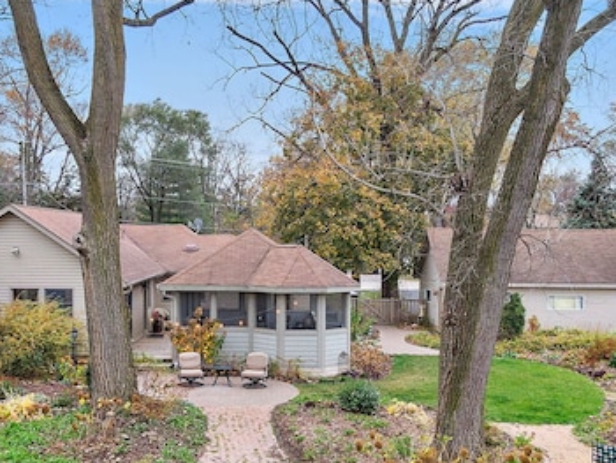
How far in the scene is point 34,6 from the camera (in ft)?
34.0

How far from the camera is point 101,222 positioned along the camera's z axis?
10108 millimetres

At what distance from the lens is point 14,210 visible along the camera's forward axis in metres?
16.6

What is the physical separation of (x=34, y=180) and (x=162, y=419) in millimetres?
26146

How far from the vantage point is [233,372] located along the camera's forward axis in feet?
49.4

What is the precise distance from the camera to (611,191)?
32.2m

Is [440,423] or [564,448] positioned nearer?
[440,423]

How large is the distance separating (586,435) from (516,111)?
6400 mm

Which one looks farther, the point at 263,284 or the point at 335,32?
the point at 335,32

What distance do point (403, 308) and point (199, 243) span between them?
10.0 m

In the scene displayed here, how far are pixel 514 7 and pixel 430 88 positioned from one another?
1505 centimetres

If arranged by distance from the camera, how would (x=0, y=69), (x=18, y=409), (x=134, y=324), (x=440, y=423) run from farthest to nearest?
(x=0, y=69) → (x=134, y=324) → (x=18, y=409) → (x=440, y=423)

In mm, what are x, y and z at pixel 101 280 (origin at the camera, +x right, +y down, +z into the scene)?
(-3578, 868, 10039)

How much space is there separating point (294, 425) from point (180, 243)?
58.3 feet

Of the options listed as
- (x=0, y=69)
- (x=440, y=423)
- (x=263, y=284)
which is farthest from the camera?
(x=0, y=69)

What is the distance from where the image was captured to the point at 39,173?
3241 centimetres

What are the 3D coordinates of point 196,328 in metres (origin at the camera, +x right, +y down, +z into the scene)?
(-2.90, 2.52, 14.97)

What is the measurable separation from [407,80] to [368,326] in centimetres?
983

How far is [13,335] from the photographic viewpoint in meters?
13.5

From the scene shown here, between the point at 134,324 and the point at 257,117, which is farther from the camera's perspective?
the point at 134,324

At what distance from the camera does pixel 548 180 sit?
28534 mm

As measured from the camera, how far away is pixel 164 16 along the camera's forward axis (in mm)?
11237

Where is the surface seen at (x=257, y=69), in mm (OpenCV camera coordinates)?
(-871, -2708, 10448)
